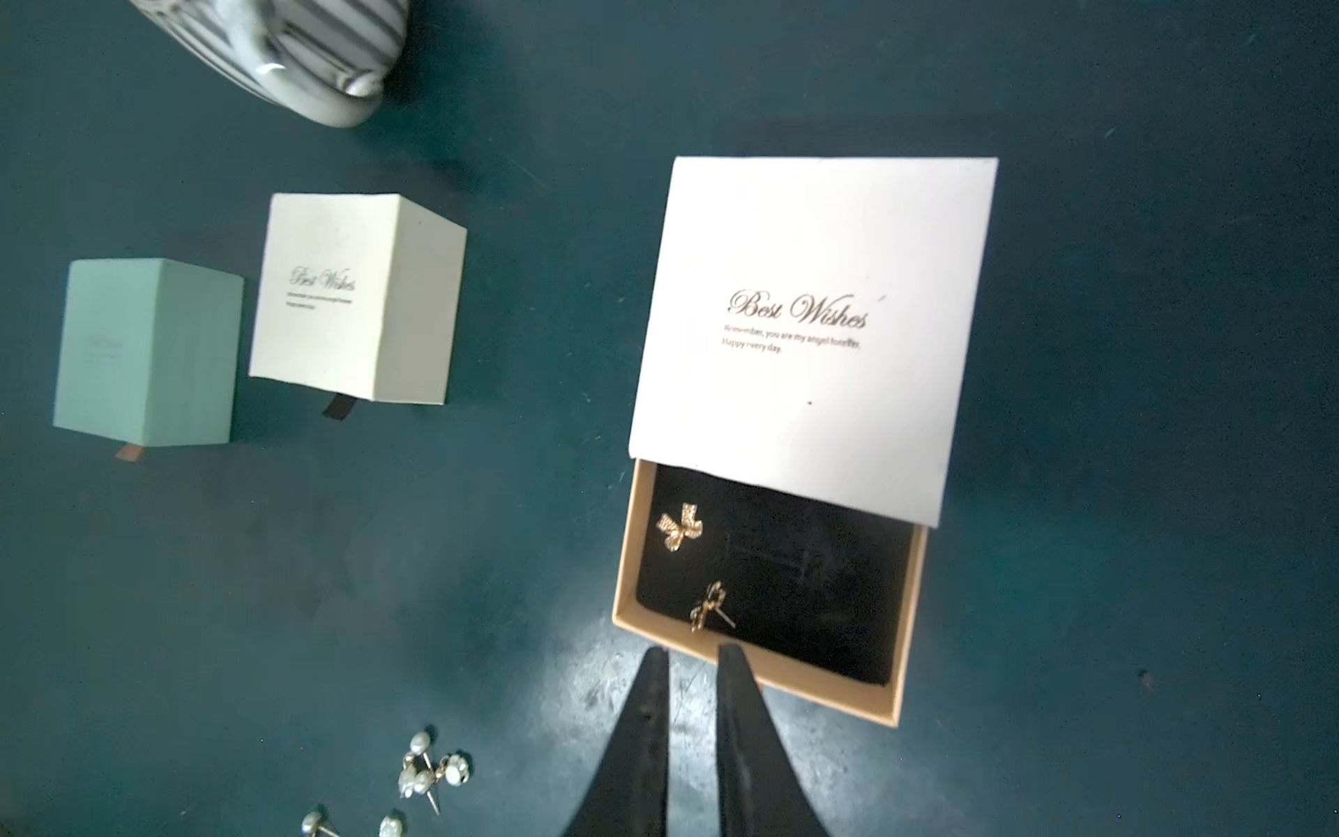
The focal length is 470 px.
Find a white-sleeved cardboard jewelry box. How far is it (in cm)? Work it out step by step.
Pixel: (820, 266)
Endpoints: (638, 392), (950, 443)
Size in the image = √((950 − 638)² + (443 − 392)²) = 316 px
Real size ≈ 9.2 cm
Depth = focal length × real size / size in the image = 470 × 9.2 / 316 = 13.7 cm
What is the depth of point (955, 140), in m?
0.162
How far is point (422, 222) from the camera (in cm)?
20.5
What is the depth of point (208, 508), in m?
0.290
